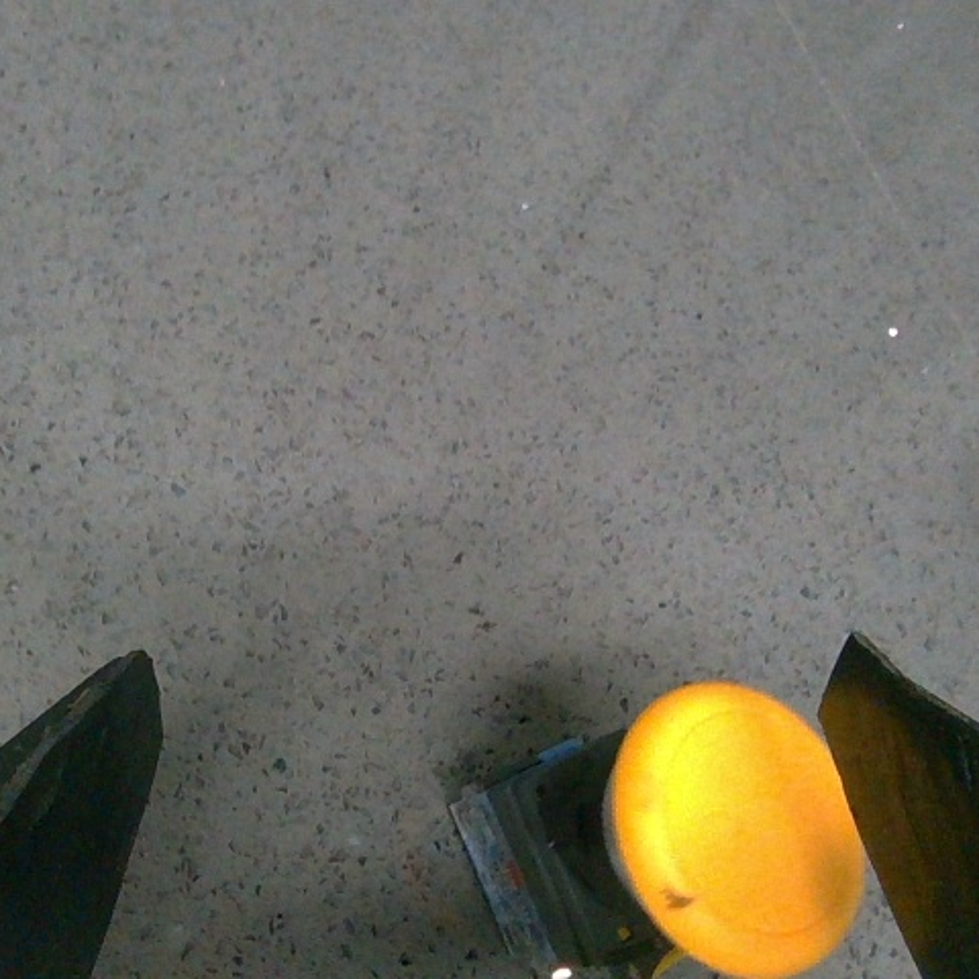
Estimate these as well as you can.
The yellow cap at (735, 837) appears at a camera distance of 10 centimetres.
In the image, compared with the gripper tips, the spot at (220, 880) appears lower.
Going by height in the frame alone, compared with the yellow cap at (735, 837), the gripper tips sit higher.
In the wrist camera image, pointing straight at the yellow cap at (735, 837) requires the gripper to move down.
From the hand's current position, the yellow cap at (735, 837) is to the right.
